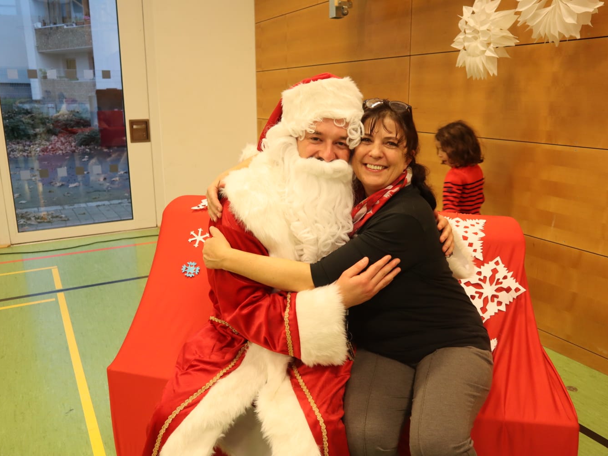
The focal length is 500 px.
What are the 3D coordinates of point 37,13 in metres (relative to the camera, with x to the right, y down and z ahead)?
(-2.47, -1.99, 4.63)

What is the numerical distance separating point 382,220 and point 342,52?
3177mm

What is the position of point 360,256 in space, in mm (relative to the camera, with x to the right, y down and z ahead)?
(171, 86, 1518)

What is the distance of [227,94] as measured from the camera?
5587mm

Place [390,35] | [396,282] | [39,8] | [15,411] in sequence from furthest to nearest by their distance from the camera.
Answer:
1. [39,8]
2. [390,35]
3. [15,411]
4. [396,282]

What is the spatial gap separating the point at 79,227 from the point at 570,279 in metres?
4.47

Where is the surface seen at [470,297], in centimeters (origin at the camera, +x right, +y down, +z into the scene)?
(69, 29, 205)

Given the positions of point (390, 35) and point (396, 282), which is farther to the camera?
point (390, 35)

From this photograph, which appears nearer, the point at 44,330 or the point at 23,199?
the point at 44,330

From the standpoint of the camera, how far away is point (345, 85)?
1.75 meters

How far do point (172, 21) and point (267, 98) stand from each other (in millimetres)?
1240

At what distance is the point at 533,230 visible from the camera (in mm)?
2950

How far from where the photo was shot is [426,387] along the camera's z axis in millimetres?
1490

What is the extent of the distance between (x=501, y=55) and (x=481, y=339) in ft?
5.67

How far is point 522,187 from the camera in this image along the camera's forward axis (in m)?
2.98

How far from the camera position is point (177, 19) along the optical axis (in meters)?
5.15

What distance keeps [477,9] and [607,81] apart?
76 centimetres

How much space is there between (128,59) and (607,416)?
4.92 metres

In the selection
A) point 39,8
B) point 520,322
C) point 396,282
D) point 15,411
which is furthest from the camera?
point 39,8

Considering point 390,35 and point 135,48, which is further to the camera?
point 135,48

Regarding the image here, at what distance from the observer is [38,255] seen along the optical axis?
180 inches

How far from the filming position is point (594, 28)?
2484 millimetres

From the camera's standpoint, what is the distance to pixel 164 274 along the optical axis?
7.20 feet
